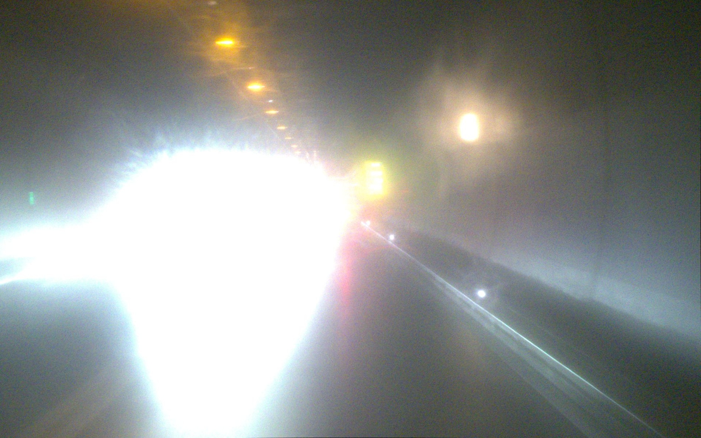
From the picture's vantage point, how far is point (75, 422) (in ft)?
27.3

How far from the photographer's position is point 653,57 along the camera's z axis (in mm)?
13293

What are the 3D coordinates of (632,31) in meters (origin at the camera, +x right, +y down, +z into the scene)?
(3.17, -2.03, 13.94)

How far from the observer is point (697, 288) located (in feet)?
37.3

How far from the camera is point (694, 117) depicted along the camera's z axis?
12.2 m

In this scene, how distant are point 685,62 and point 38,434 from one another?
7.42 metres

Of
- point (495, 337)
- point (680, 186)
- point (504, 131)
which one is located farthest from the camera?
point (504, 131)

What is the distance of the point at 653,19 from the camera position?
1303cm

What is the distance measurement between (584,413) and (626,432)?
0.57 metres

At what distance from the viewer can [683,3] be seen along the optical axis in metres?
11.4

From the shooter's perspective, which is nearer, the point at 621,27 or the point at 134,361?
the point at 134,361

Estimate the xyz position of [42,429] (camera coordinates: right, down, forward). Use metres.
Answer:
(-1.99, 1.39, 8.15)

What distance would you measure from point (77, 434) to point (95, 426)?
0.28 metres

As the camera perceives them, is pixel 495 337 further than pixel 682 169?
Yes

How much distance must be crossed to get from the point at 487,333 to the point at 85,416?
639 cm

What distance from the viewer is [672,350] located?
11.1 meters

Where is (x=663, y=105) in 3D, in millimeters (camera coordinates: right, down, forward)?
(3286, -1126, 13029)

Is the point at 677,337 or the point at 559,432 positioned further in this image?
the point at 677,337

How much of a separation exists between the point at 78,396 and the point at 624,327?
627 centimetres

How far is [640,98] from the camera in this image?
46.3 feet

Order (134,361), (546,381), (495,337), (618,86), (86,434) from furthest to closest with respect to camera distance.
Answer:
(618,86), (495,337), (134,361), (546,381), (86,434)

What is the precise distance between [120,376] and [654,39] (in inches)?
264

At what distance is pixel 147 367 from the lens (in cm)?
1098
